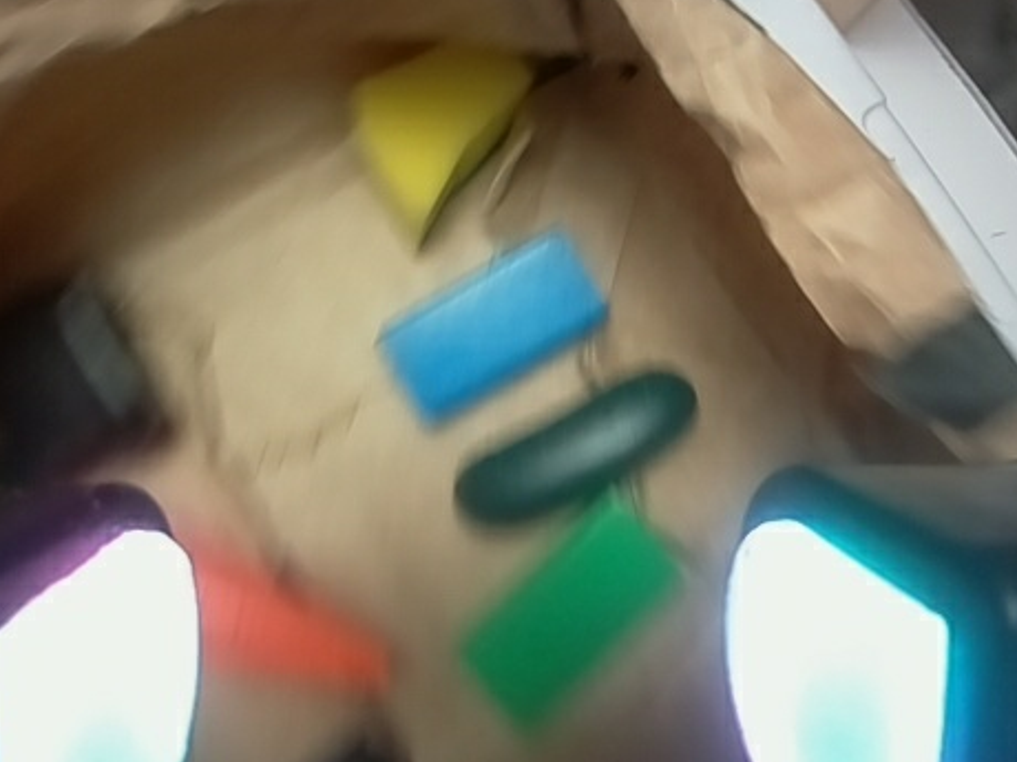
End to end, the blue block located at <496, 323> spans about 2.3 inches.
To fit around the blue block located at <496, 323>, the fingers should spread 1.2 inches.
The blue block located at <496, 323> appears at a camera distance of 7.7 inches.
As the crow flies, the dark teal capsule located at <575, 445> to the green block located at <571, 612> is 1.6 inches.
